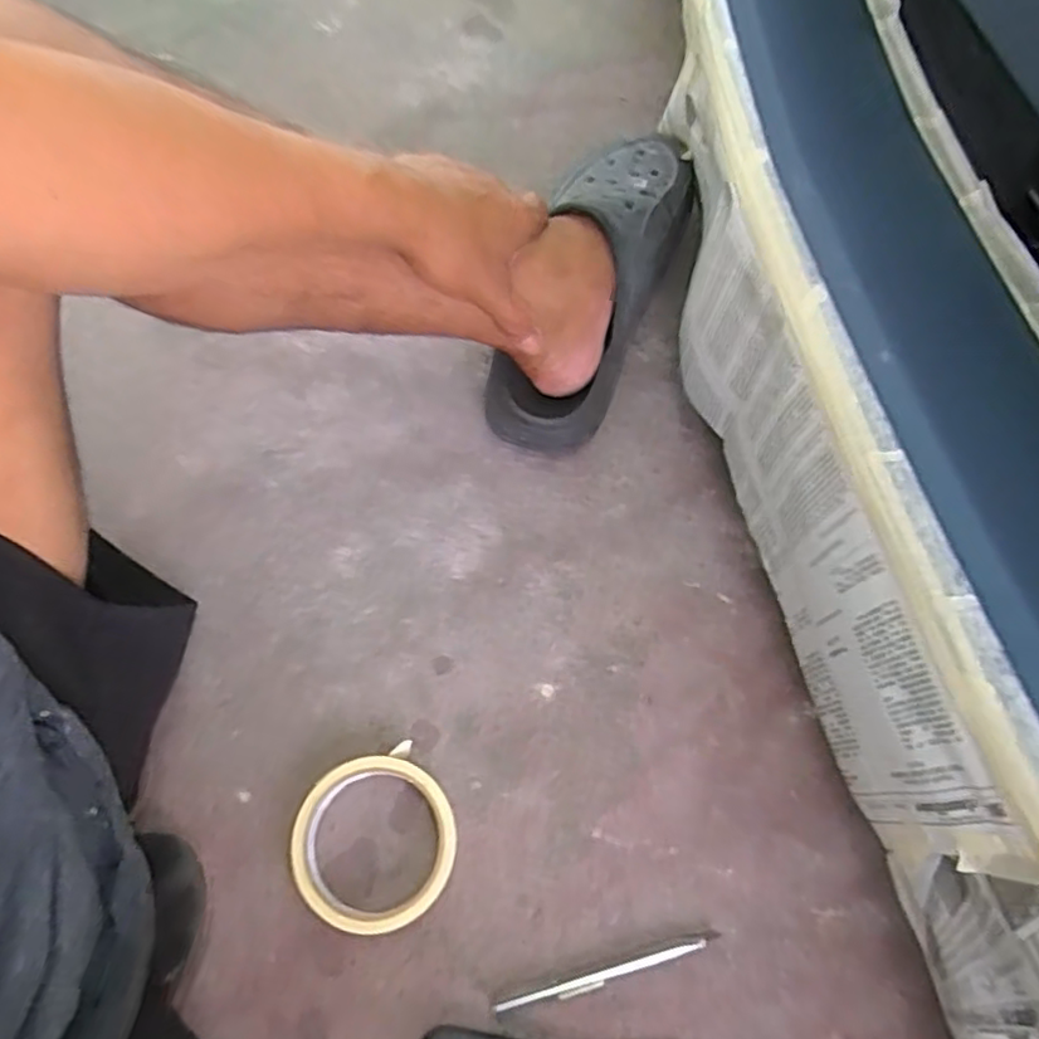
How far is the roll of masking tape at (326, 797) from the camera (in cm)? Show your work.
Edges: (373, 754), (373, 937)
Real span across the line of sight: about 10.7 cm
Span in the image = 937 - 754 = 183 px
Focal length: about 760 px
Distance = focal length * real span / span in the image = 760 * 10.7 / 183 = 44.4 cm
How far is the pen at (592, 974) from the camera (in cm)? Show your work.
Edges: (492, 1012), (715, 938)
Real span across the line of sight: about 13.4 cm
Span in the image = sqrt((715 - 492)^2 + (1012 - 938)^2) = 235 px
Distance = focal length * real span / span in the image = 760 * 13.4 / 235 = 43.3 cm
